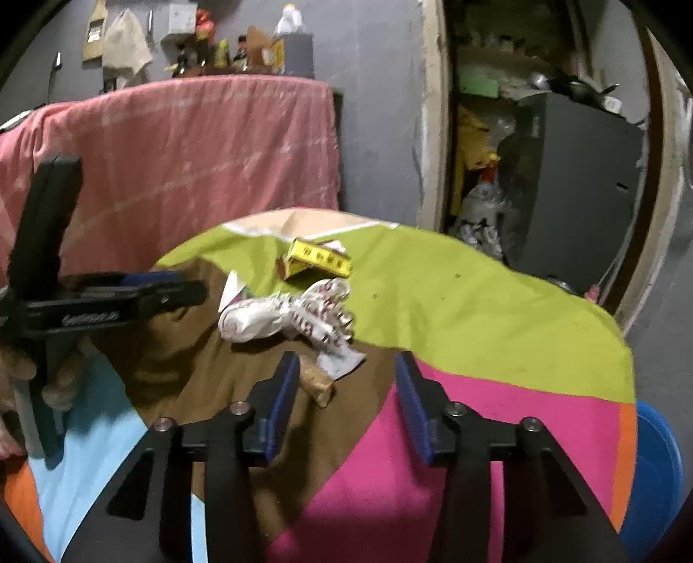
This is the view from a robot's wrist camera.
[request] Depth difference? point (500,203) vs. point (373,130). (in cm)
[reply] 69.0 centimeters
[request] How far off is point (256,137) from whoever took this picture in cm?
[reply] 36.0 centimeters
[request] What is the depth value of point (316,469) in cm?
[reply] 10.8 centimeters
[request] So how far away from us is point (202,333) in this picture in cm?
[reply] 19.0 centimeters
[request] the depth at point (215,351) in cm?
[reply] 17.5 centimeters
[request] distance camera point (295,464)
(in cm)
[reply] 11.0 centimeters
[request] Determine the distance from point (295,464) to point (202,333). (in cm)
[reply] 13.0 centimeters
